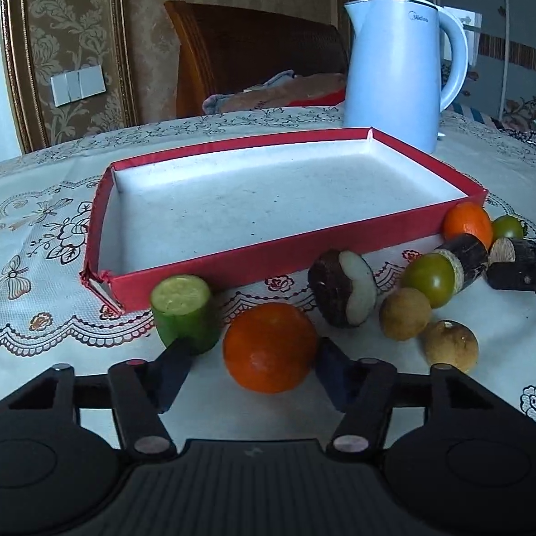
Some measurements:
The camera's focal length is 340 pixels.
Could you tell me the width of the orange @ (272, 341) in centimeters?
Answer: About 3.8 centimeters across.
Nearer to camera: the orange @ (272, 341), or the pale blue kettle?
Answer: That would be the orange.
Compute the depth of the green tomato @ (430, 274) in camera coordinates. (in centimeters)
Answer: Its depth is about 17.6 centimeters.
